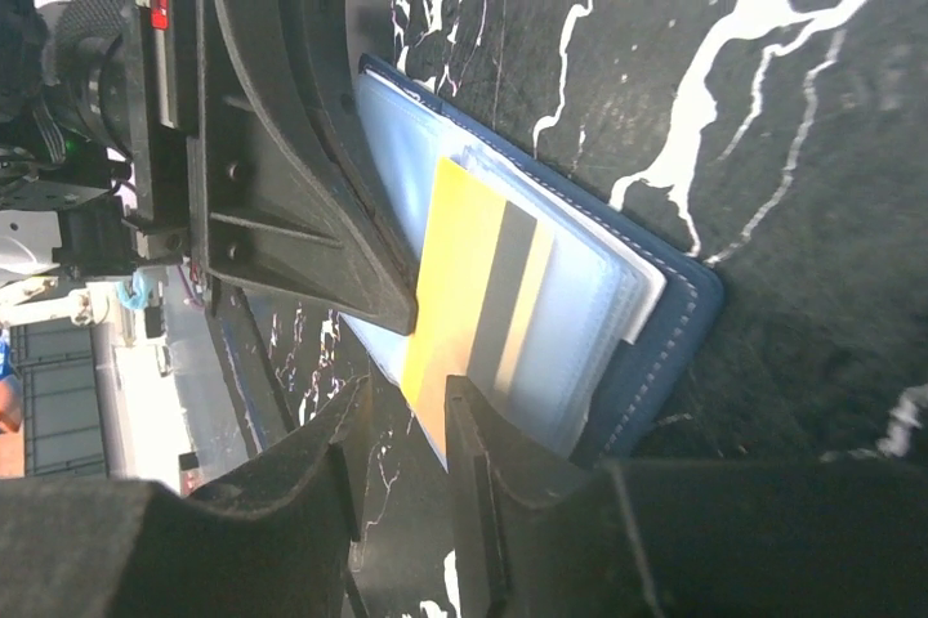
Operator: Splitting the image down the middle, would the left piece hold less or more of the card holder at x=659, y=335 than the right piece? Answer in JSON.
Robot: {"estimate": "less"}
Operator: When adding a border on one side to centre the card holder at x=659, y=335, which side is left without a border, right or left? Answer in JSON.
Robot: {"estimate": "left"}
